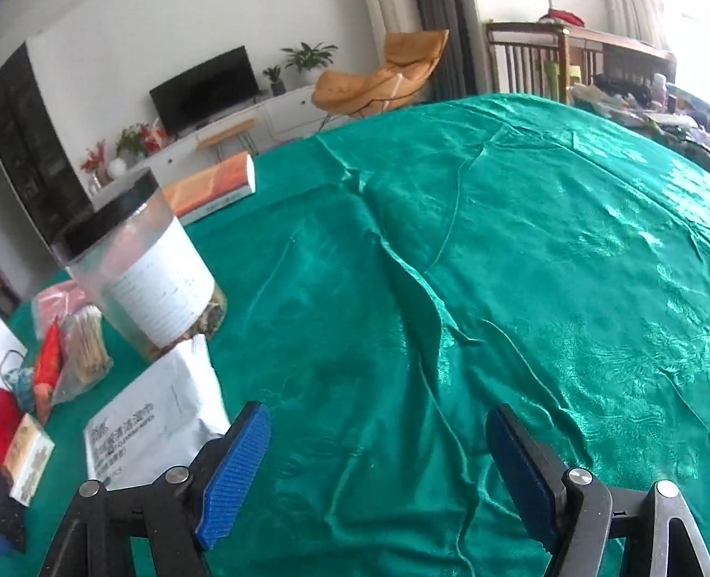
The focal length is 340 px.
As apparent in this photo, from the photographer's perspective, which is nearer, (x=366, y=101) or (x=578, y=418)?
(x=578, y=418)

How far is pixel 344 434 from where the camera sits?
0.145 m

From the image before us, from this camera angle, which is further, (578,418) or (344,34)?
(344,34)

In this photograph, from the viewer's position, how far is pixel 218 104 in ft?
7.598

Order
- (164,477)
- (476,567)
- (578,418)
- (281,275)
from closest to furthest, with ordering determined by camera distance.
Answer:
(164,477), (476,567), (578,418), (281,275)

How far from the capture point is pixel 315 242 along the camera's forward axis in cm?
27.0

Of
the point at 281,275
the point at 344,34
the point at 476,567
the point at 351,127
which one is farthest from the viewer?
the point at 344,34

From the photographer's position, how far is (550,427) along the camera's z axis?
0.118 m

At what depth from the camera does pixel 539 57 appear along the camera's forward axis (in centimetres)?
145.0

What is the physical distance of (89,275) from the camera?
146mm

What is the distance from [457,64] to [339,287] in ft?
8.226

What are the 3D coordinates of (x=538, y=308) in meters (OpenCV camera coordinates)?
(0.102, 0.010, 0.167)

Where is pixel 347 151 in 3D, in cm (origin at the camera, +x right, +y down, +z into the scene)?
(-1.1, -18.2, 42.2)

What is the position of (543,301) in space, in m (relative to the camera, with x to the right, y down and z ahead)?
(0.107, 0.006, 0.170)

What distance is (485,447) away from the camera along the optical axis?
0.121 m

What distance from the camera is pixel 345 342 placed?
0.610 feet

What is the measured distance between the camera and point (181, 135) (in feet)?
7.755

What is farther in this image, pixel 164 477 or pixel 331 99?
pixel 331 99

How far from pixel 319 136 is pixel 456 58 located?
7.072ft

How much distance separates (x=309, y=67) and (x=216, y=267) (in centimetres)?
267.5

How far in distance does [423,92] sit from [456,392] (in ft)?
9.017

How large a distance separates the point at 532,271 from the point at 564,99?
6.351 ft

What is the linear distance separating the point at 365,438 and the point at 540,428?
0.079 metres
